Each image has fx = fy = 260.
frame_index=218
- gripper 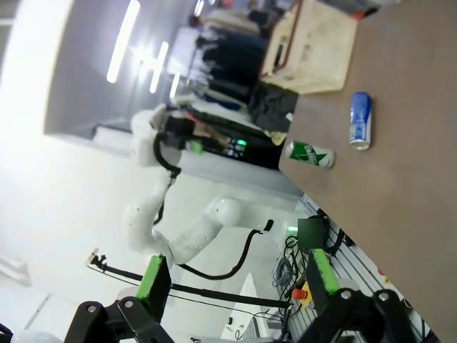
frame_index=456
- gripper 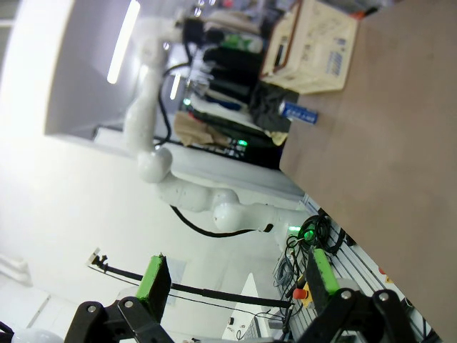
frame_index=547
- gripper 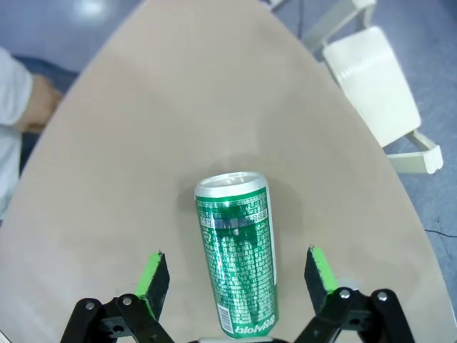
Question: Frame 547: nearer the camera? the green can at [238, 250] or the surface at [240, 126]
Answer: the green can at [238, 250]

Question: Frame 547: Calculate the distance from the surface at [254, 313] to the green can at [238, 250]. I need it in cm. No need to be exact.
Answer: 6 centimeters

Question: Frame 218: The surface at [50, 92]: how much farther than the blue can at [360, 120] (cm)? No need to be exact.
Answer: 92 centimeters

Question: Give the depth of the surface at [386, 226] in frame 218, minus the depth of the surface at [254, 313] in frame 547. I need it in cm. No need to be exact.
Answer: 24 centimeters

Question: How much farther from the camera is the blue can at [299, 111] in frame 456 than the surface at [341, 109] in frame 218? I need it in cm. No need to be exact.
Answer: 12 centimeters

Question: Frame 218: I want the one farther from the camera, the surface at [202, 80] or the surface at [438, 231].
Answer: the surface at [202, 80]

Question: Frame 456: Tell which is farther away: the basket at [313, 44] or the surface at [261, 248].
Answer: the surface at [261, 248]

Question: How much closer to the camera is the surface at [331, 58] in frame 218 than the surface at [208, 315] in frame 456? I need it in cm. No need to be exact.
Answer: 128 centimeters

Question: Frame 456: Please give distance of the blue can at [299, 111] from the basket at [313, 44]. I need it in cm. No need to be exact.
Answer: 23 centimeters

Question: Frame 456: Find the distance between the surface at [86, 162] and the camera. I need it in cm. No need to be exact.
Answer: 155 centimeters

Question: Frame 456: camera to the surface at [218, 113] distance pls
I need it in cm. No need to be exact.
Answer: 158 centimeters

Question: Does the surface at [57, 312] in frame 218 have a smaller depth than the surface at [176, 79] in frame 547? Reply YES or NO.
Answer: NO

